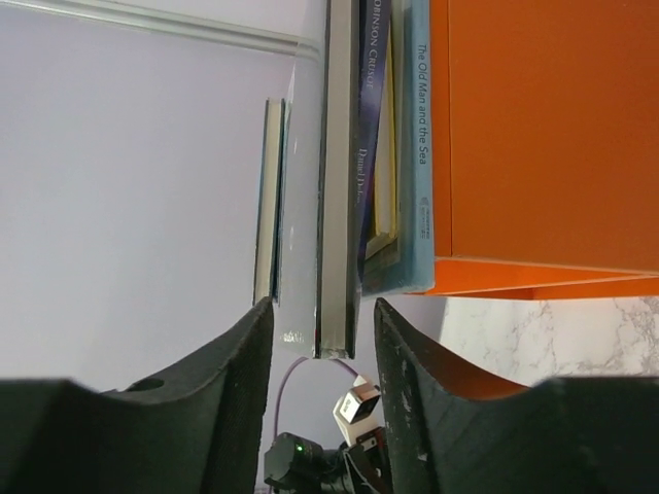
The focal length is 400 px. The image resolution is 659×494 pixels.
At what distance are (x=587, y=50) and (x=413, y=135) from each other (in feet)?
0.44

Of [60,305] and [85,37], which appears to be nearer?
[85,37]

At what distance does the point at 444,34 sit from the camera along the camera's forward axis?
23.5cm

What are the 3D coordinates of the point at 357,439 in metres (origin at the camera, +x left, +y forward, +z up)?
(-0.037, 0.484, -0.232)

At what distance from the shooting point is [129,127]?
734 millimetres

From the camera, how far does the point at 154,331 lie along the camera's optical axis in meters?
0.83

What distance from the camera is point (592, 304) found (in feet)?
1.68

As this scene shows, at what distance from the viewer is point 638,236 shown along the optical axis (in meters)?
0.24

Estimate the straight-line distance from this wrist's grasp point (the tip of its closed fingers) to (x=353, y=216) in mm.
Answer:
49

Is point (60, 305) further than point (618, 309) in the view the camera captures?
Yes

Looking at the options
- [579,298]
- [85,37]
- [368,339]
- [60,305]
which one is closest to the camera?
[579,298]

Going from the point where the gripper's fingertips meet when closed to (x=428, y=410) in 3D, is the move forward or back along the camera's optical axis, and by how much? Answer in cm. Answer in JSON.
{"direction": "back", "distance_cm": 8.6}

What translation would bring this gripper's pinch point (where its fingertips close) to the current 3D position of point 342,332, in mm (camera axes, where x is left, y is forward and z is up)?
(-8, 16, -14)

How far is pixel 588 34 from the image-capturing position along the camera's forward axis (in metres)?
0.25

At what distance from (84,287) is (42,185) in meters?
0.20

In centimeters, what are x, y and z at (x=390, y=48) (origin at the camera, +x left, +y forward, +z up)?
(-3.7, 23.7, 11.8)

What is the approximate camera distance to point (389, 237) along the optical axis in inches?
8.51

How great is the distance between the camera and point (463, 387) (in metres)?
0.07

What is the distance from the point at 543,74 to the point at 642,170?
84mm

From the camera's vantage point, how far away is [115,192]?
2.479ft

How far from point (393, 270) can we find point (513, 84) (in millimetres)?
131

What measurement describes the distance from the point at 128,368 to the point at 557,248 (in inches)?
34.15

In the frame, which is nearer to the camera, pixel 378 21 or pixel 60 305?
pixel 378 21

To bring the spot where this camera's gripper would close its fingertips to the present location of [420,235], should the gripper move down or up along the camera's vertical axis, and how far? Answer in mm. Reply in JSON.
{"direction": "up", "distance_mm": 27}

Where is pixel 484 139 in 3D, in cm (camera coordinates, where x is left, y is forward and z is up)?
(-8.8, 22.5, 6.1)

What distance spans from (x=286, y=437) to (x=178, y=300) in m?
0.43

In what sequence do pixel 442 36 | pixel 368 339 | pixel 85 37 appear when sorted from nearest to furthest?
pixel 442 36 < pixel 85 37 < pixel 368 339
